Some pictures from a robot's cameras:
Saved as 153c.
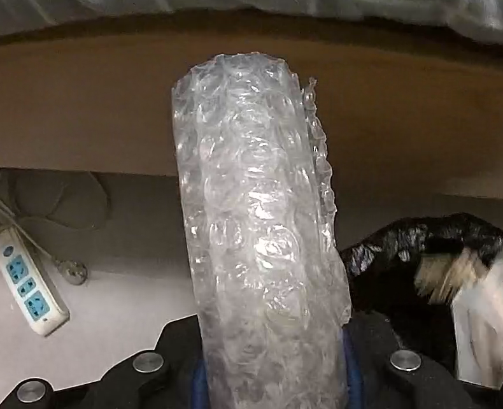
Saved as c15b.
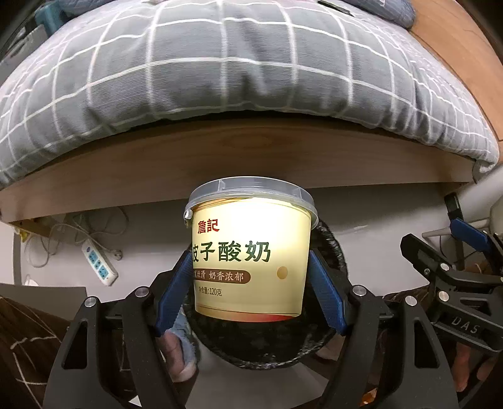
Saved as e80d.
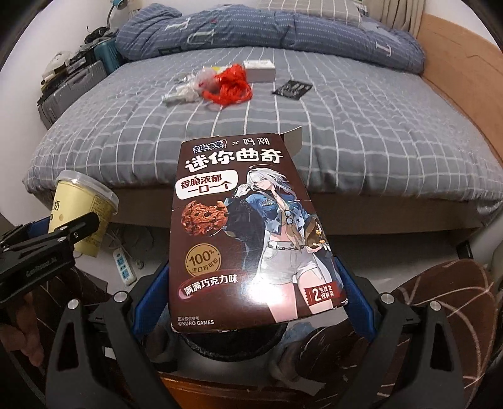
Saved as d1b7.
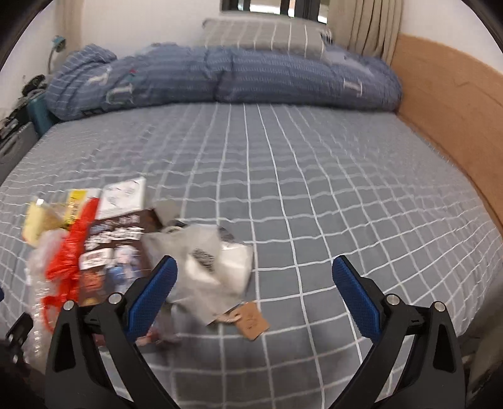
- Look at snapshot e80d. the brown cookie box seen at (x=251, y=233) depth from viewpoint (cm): 10.4
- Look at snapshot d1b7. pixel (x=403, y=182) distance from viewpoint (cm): 36.0
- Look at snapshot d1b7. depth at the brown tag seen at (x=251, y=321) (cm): 16.8
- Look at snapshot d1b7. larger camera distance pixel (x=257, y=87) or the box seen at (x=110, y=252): pixel (x=257, y=87)
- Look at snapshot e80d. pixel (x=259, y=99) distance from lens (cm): 32.6
